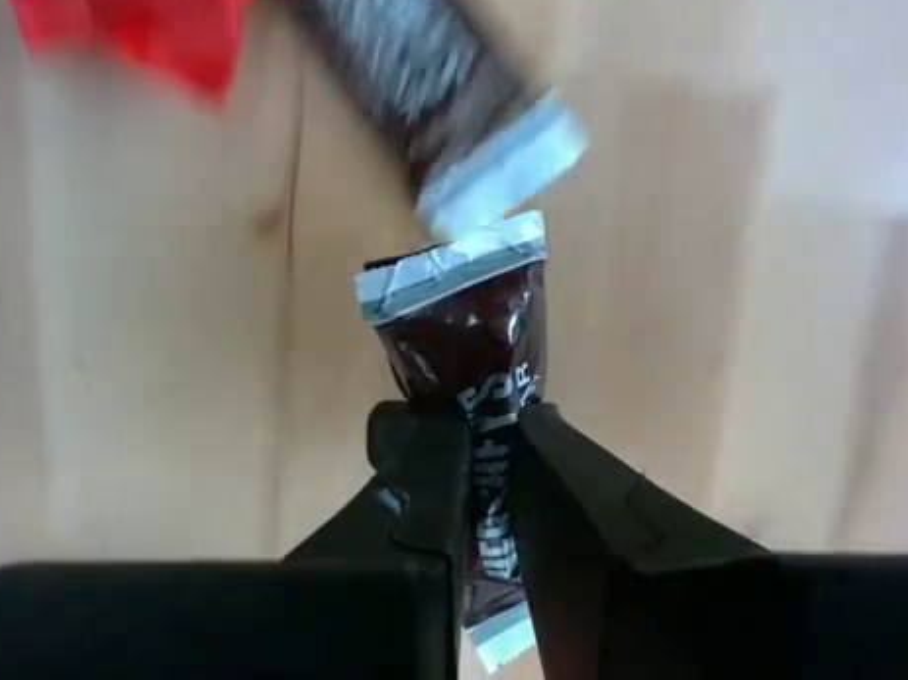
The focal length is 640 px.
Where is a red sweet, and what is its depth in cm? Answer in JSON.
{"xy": [163, 20], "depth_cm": 9.2}
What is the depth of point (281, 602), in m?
0.035
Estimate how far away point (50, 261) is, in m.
0.114
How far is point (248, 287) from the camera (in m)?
0.118
